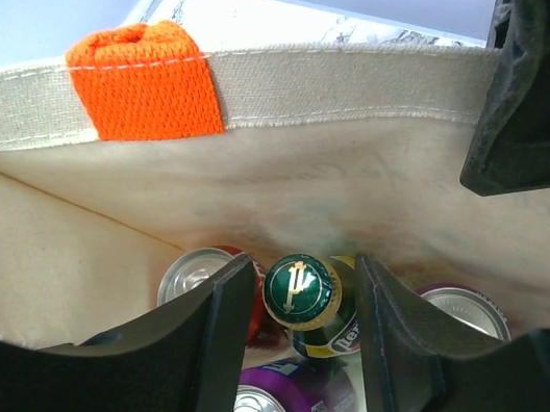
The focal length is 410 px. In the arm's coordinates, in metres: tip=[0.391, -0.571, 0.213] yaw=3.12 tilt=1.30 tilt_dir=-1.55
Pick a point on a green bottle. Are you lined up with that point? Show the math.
Green bottle: pixel (299, 291)
Where the gripper would land, going straight down: (303, 262)
Gap right in the picture ≈ -0.001 m
Gap up in the picture ≈ -0.011 m
Picture right, in the arm's axes = (cos(yaw), sin(yaw)) = (cos(3.12), sin(3.12)) = (-1.000, 0.022)
Picture up, in the arm's axes = (-sin(yaw), cos(yaw)) = (-0.022, -1.000)
Move = gap right * picture right + gap up * picture up = -0.001 * (-1.000, 0.022) + (-0.011) * (-0.022, -1.000) = (0.001, 0.011) m
New position = tip + move = (0.391, -0.571) + (0.001, 0.011) = (0.392, -0.560) m
Length of the move = sqrt(0.001^2 + 0.011^2) = 0.011 m
Lined up (within 0.02 m)? 0.011 < 0.02, so yes
